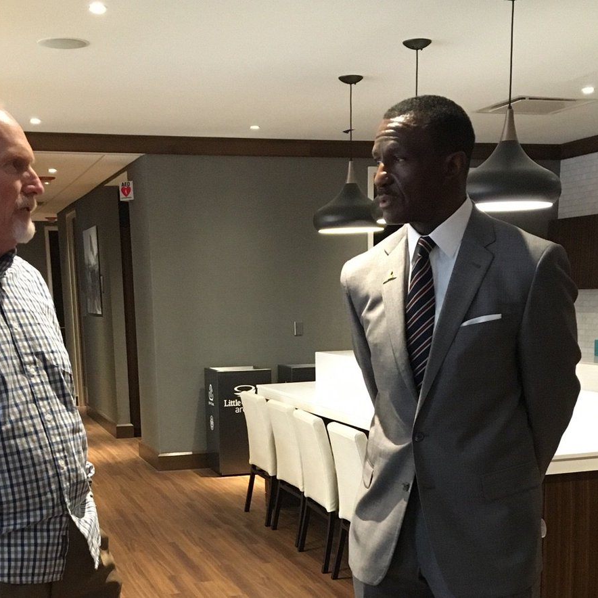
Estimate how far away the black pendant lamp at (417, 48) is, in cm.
366.2
